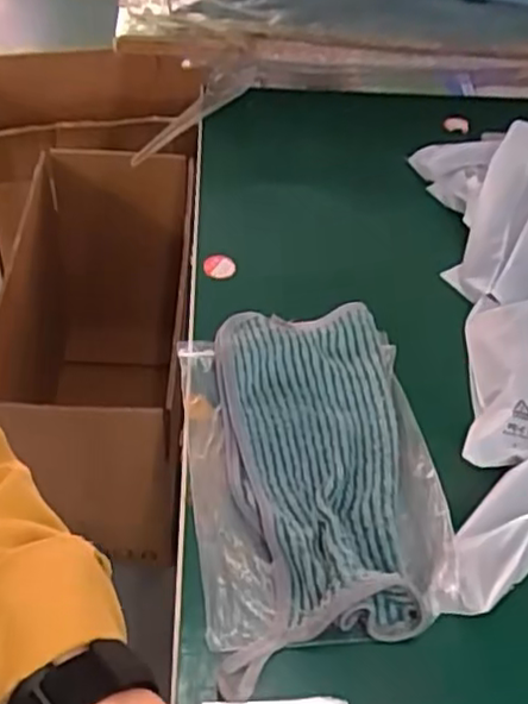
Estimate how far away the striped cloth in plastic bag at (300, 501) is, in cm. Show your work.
Edges: (248, 311), (245, 699)
Physical size ≈ 23.0 cm
Size in pixels = sqrt((248 - 245)^2 + (699 - 311)^2) = 388 px
Focal length ≈ 760 px
Distance from the camera = focal length * physical size / size in pixels = 760 * 23.0 / 388 = 45.1 cm
